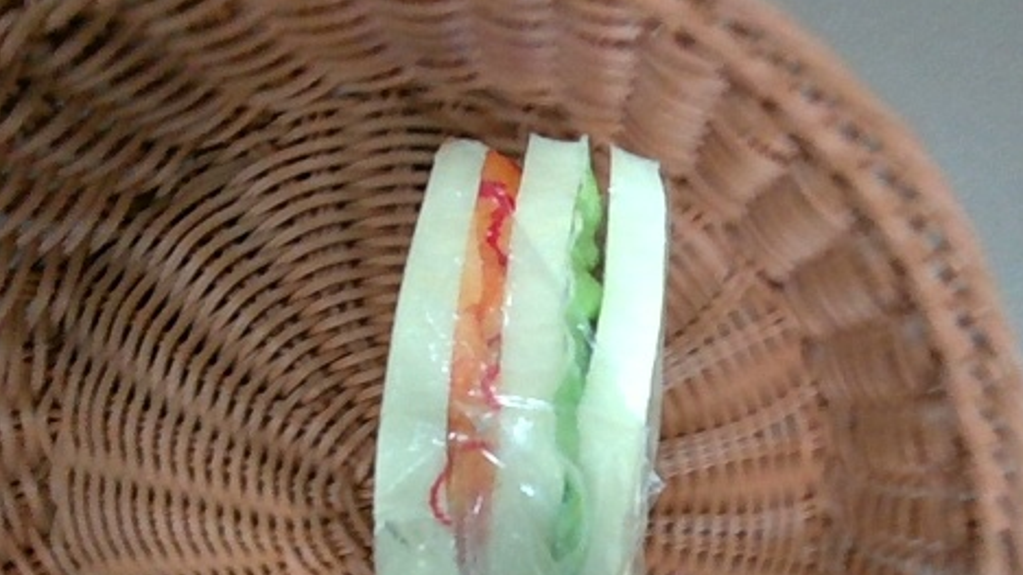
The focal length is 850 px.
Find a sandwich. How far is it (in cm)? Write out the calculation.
Location: (523, 490)
Edges: (375, 505), (646, 519)
Size in pixels = sqrt((646 - 375)**2 + (519 - 505)**2) = 271 px
Physical size ~ 4.3 cm
Distance = focal length * physical size / size in pixels = 850 * 4.3 / 271 = 13.5 cm
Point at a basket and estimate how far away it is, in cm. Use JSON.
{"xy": [145, 383], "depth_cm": 22.6}
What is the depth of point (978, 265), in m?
0.18
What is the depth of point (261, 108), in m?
0.21
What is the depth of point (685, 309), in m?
0.22
